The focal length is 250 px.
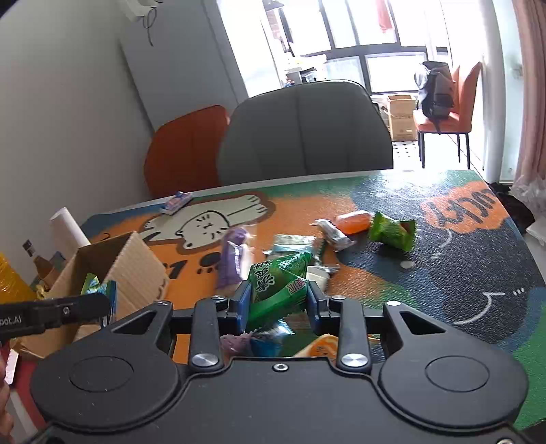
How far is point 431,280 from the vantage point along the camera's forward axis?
24.3cm

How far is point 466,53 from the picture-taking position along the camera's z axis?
1.191m

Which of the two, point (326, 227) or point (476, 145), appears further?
point (476, 145)

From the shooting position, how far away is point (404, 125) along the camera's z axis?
2174 millimetres

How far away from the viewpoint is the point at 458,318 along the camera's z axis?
196 mm

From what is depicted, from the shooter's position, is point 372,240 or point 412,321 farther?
point 372,240

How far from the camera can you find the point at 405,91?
2522mm

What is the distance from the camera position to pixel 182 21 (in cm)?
69.9

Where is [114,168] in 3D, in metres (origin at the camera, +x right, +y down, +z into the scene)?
(-0.715, -0.246, 0.909)

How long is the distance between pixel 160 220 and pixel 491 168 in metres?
1.974

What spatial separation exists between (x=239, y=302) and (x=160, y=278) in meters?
0.264

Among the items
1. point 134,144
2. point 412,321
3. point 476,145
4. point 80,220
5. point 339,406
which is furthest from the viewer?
point 476,145

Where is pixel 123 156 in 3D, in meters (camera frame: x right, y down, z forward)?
(-0.700, -0.306, 0.947)

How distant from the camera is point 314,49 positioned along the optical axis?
2.522 m

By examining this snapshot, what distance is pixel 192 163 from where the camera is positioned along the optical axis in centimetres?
95.9

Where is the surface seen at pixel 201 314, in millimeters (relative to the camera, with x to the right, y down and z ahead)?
(-28, 31, 82)

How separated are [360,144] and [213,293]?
0.481m

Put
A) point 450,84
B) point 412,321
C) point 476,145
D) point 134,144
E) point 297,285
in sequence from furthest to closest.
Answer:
point 476,145, point 450,84, point 134,144, point 297,285, point 412,321

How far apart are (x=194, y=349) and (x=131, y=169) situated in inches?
46.18

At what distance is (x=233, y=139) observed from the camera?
0.683m

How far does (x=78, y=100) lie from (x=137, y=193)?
0.520 m

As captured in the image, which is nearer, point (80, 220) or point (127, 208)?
point (127, 208)

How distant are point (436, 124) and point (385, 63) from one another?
5.286ft
